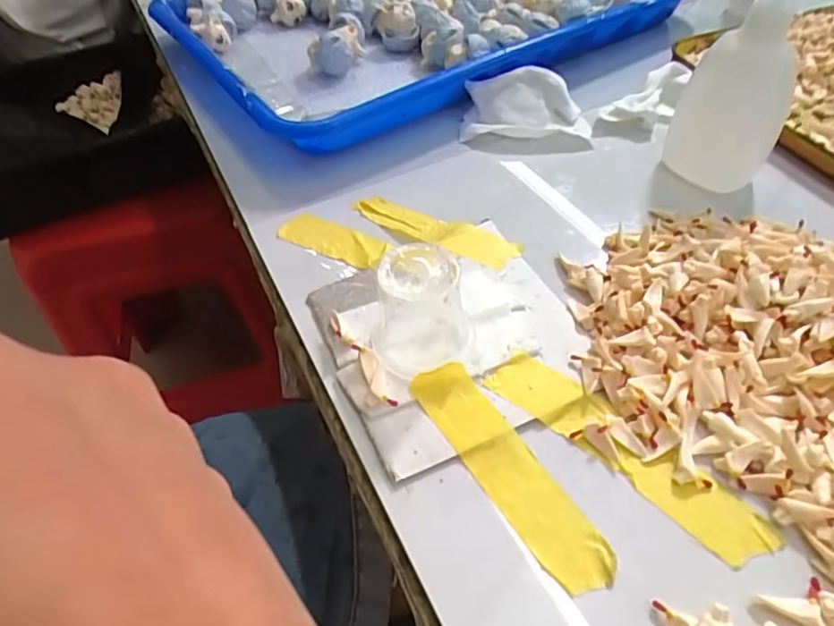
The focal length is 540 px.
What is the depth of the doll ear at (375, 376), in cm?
18.7
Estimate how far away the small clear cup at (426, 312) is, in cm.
18.4
